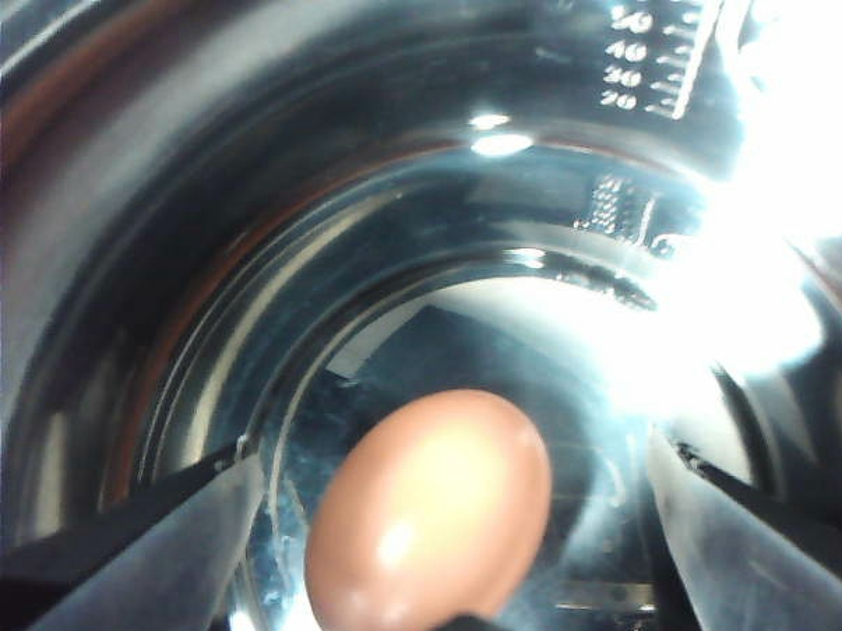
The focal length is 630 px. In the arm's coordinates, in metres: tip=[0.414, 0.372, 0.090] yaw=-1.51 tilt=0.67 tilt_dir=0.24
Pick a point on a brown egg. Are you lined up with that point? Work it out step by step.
Brown egg: at (429, 522)
Spot straight below the gripper: (457, 454)
Offset right in the image ≈ -0.002 m
Offset up in the image ≈ -0.014 m
Image right, in the arm's axes = (cos(yaw), sin(yaw)) = (cos(-1.51), sin(-1.51)) = (0.061, -0.998)
Image up, in the arm's axes = (-sin(yaw), cos(yaw)) = (0.998, 0.061)
Move = offset right × image right + offset up × image up = -0.002 × (0.061, -0.998) + (-0.014) × (0.998, 0.061) = (-0.014, 0.001) m
New position = tip + move = (0.414, 0.372) + (-0.014, 0.001) = (0.400, 0.373) m
Length of the move = √((-0.014)² + 0.001²) = 0.014 m
Lined up (within 0.02 m)? 0.014 < 0.02, so yes
